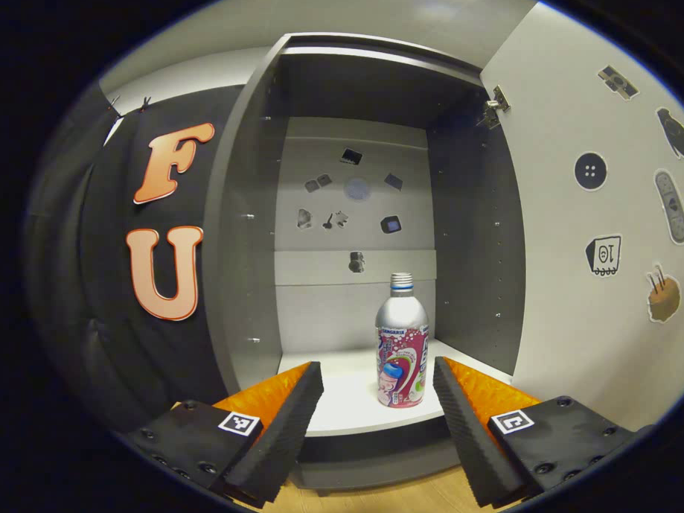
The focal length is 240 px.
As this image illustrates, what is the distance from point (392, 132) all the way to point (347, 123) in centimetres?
11.4

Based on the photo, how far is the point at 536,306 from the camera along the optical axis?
0.708 feet

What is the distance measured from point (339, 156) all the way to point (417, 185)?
0.19 meters

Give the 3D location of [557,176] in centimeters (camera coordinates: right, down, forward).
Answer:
(24.2, -10.7, 17.3)

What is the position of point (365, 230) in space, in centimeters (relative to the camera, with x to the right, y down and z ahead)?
(4.6, -6.0, 48.0)

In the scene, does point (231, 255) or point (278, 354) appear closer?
point (231, 255)

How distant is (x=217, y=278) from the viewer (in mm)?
181

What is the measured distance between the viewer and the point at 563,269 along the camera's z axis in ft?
0.58

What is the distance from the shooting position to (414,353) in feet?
0.78

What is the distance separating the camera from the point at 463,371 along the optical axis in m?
0.11

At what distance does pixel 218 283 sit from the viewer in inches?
7.16

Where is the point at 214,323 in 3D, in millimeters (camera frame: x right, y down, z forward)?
(-113, 65, 180)

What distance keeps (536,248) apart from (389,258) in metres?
0.30

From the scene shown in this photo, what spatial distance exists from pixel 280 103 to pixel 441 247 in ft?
1.51

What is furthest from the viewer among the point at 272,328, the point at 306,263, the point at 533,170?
the point at 306,263

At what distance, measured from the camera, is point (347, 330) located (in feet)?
1.54

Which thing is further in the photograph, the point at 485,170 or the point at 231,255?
the point at 485,170

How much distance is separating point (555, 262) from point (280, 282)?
1.489ft

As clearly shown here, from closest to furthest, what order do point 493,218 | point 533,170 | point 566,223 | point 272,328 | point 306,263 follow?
point 566,223 < point 533,170 < point 493,218 < point 272,328 < point 306,263

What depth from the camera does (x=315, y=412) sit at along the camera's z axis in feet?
0.78

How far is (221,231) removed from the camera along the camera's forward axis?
0.619ft

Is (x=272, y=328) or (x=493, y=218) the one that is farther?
(x=272, y=328)

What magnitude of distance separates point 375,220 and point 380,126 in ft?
0.90
